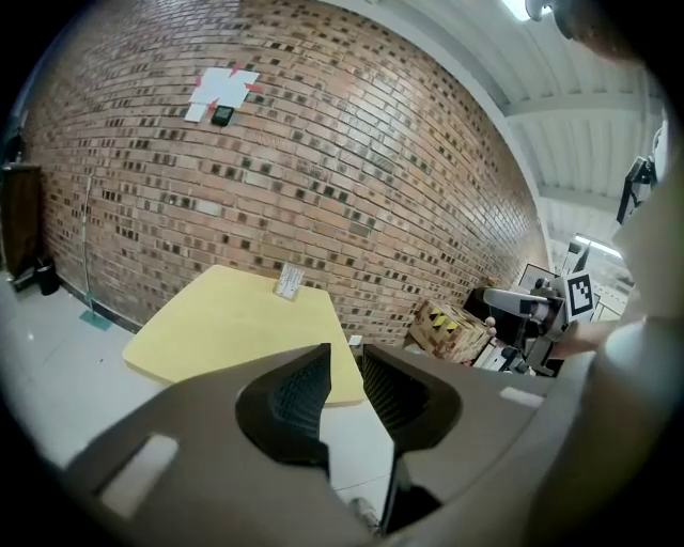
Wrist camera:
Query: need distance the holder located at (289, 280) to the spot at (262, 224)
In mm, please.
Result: 294 mm.
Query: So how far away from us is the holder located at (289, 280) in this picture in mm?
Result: 670 mm.
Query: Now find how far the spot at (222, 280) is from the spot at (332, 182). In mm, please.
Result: 663 mm.
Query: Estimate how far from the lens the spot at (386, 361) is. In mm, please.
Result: 77 mm.
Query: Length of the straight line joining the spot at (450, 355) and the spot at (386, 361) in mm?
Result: 1159 mm.
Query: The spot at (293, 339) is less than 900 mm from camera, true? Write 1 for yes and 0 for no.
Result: 1
